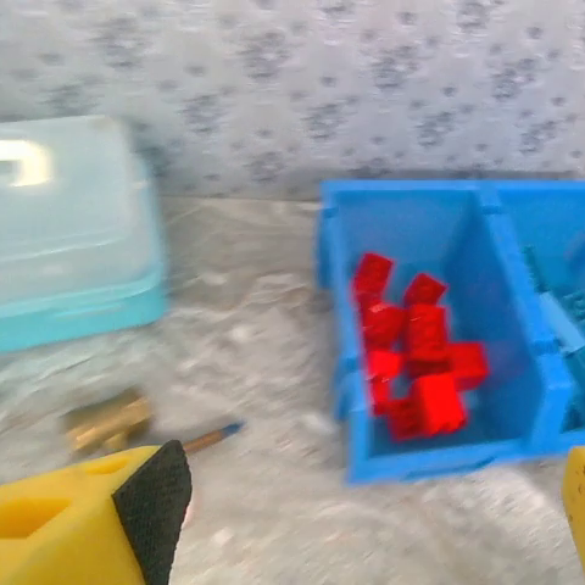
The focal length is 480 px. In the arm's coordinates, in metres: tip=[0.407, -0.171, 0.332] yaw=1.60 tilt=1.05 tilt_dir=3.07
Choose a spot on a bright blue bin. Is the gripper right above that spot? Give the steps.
Bright blue bin: pixel (432, 463)
Where the gripper would land: (298, 577)
Gap right in the image ≈ 0.090 m
Gap up in the image ≈ 0.071 m
Image right, in the arm's axes = (cos(yaw), sin(yaw)) = (cos(1.60), sin(1.60)) = (-0.029, 1.000)
Image up, in the arm's axes = (-sin(yaw), cos(yaw)) = (-1.000, -0.029)
Move = gap right × image right + gap up × image up = 0.090 × (-0.029, 1.000) + 0.071 × (-1.000, -0.029) = (-0.074, 0.088) m
New position = tip + move = (0.407, -0.171) + (-0.074, 0.088) = (0.333, -0.083) m
Length of the move = √((-0.074)² + 0.088²) = 0.115 m
Lined up (within 0.02 m)? 0.115 ≥ 0.02, so no
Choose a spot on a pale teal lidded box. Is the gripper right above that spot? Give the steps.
Pale teal lidded box: pixel (54, 233)
Where the gripper would land: (298, 577)
Gap right in the image ≈ -0.190 m
Gap up in the image ≈ 0.195 m
Image right, in the arm's axes = (cos(yaw), sin(yaw)) = (cos(1.60), sin(1.60)) = (-0.029, 1.000)
Image up, in the arm's axes = (-sin(yaw), cos(yaw)) = (-1.000, -0.029)
Move = gap right × image right + gap up × image up = -0.190 × (-0.029, 1.000) + 0.195 × (-1.000, -0.029) = (-0.189, -0.196) m
New position = tip + move = (0.407, -0.171) + (-0.189, -0.196) = (0.218, -0.367) m
Length of the move = √((-0.189)² + (-0.196)²) = 0.272 m
Lined up (within 0.02 m)? 0.272 ≥ 0.02, so no
